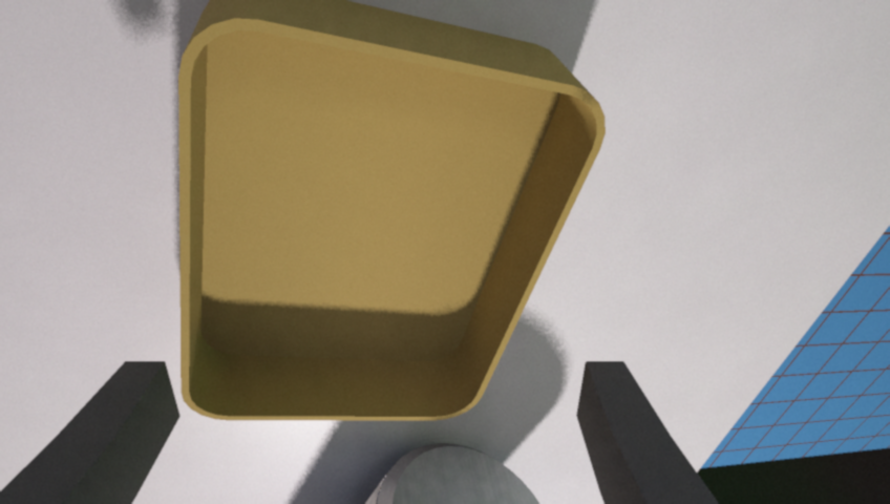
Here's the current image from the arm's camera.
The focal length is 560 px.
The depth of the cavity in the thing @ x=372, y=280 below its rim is 0.9 inches.
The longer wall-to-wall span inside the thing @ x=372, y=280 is 4.1 inches.
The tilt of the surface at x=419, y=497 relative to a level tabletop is 90°.
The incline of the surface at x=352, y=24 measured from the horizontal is 90°.
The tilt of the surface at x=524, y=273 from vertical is 0°.
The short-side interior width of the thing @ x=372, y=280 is 3.1 inches.
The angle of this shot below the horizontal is 49°.
